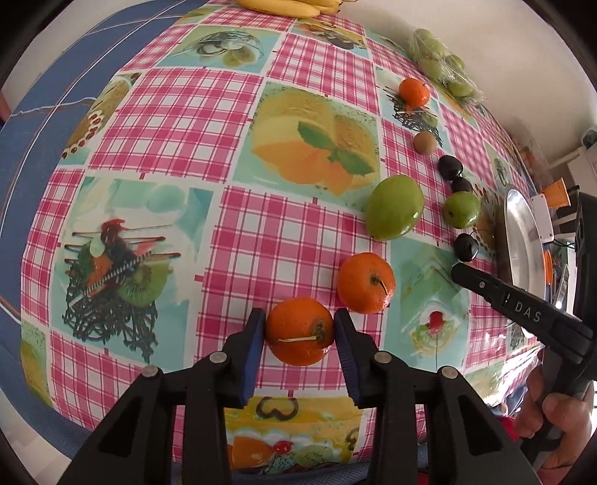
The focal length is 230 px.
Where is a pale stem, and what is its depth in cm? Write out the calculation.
Position in the image: (298, 339)
Edges: (278, 341), (317, 337)
Size in pixels = sqrt((317 - 278)**2 + (341 - 337)**2) = 39 px
Actual size ~ 1.8 cm
Depth = focal length * actual size / size in pixels = 230 * 1.8 / 39 = 10.6 cm
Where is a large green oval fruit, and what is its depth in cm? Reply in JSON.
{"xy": [394, 208], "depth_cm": 13.8}
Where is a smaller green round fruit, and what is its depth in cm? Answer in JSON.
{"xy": [461, 210], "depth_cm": 16.6}
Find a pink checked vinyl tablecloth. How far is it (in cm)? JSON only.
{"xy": [180, 111], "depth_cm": 14.0}
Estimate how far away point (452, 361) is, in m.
0.17
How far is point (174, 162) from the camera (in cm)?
13.2
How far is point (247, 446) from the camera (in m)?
0.11
